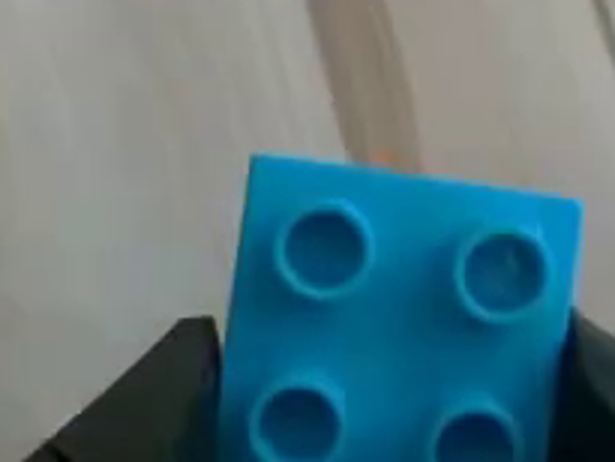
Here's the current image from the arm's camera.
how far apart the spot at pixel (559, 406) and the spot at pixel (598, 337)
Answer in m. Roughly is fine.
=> 0.01 m.
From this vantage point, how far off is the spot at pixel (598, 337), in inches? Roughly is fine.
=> 4 in.
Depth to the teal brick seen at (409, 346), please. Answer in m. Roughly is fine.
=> 0.09 m.
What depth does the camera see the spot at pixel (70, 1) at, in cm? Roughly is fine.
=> 15 cm.
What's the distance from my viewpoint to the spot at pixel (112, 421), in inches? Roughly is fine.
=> 3 in.
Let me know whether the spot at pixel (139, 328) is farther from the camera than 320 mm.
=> Nope.
